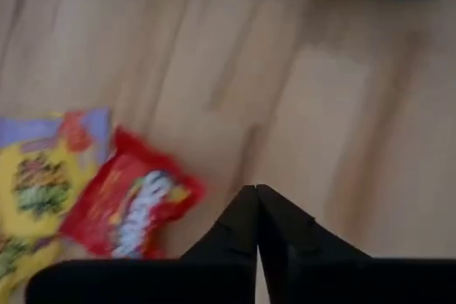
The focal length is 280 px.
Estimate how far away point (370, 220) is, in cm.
15.1
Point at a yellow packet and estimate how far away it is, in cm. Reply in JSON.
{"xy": [43, 173], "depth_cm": 17.3}
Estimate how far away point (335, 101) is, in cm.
15.3
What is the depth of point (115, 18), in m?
0.17
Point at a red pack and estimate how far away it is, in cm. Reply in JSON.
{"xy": [139, 194], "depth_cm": 15.4}
